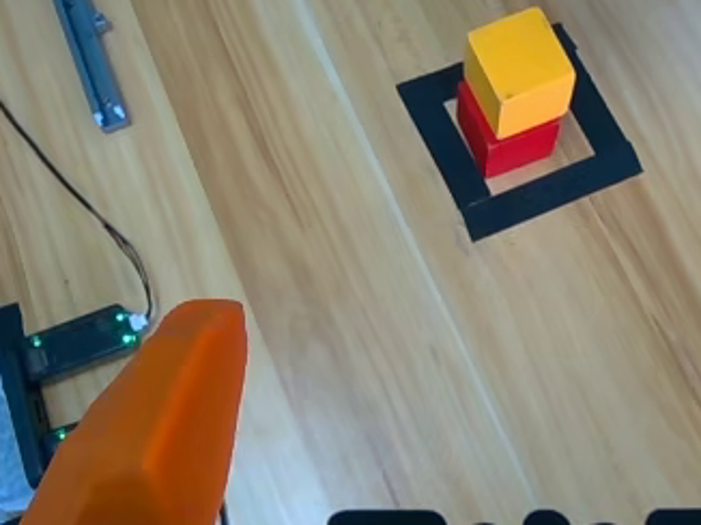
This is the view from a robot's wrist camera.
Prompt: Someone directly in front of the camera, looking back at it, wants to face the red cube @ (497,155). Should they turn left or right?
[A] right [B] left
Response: B

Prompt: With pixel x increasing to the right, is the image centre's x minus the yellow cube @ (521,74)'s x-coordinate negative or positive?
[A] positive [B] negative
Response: B

